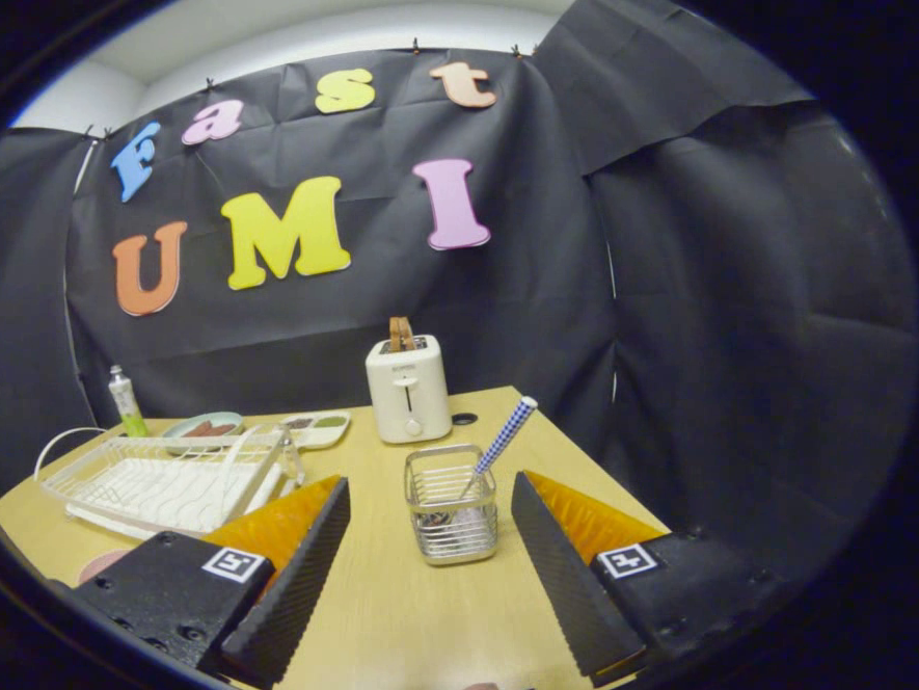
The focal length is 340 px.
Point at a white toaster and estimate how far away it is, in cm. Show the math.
Location: (405, 373)
Edges: (371, 396), (445, 383)
Apparent span = sqrt((445 - 371)^2 + (396 - 383)^2) = 75 px
Actual span: about 12.0 cm
Distance from the camera = focal length * actual span / apparent span = 340 * 12.0 / 75 = 54.4 cm
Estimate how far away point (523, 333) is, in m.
0.867
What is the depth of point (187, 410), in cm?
78.1
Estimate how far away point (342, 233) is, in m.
0.800
